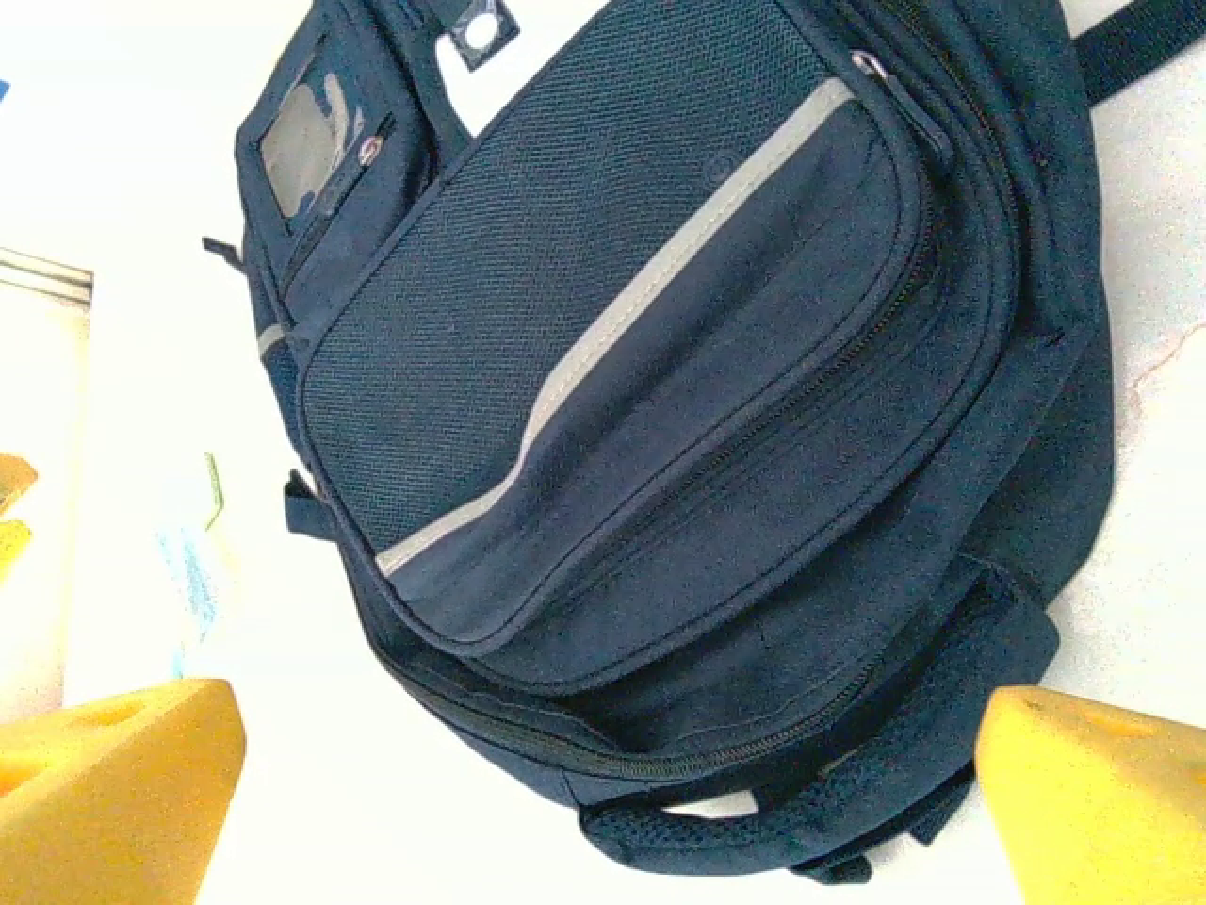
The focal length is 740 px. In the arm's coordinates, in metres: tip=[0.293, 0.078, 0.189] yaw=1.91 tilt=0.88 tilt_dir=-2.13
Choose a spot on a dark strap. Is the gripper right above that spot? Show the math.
Dark strap: at (1127, 46)
Going straight down, the gripper lands at: (874, 658)
Gap right in the picture ≈ 0.066 m
Gap up in the picture ≈ 0.179 m
Picture right, in the arm's axes = (cos(yaw), sin(yaw)) = (cos(1.91), sin(1.91)) = (-0.333, 0.943)
Picture up, in the arm's axes = (-sin(yaw), cos(yaw)) = (-0.943, -0.333)
Move = gap right × picture right + gap up × picture up = 0.066 × (-0.333, 0.943) + 0.179 × (-0.943, -0.333) = (-0.191, 0.003) m
Target = tip + move = (0.293, 0.078) + (-0.191, 0.003) = (0.102, 0.081) m
Length of the move = √((-0.191)² + 0.003²) = 0.191 m
Lined up (within 0.02 m)? 0.191 ≥ 0.02, so no
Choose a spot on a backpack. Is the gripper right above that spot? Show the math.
Backpack: at (688, 366)
Going straight down, the gripper lands at: (874, 658)
Gap right in the picture ≈ -0.046 m
Gap up in the picture ≈ 0.080 m
Picture right, in the arm's axes = (cos(yaw), sin(yaw)) = (cos(1.91), sin(1.91)) = (-0.333, 0.943)
Picture up, in the arm's axes = (-sin(yaw), cos(yaw)) = (-0.943, -0.333)
Move = gap right × picture right + gap up × picture up = -0.046 × (-0.333, 0.943) + 0.080 × (-0.943, -0.333) = (-0.060, -0.070) m
Target = tip + move = (0.293, 0.078) + (-0.060, -0.070) = (0.233, 0.008) m
Length of the move = √((-0.060)² + (-0.070)²) = 0.092 m
Lined up (within 0.02 m)? 0.092 ≥ 0.02, so no
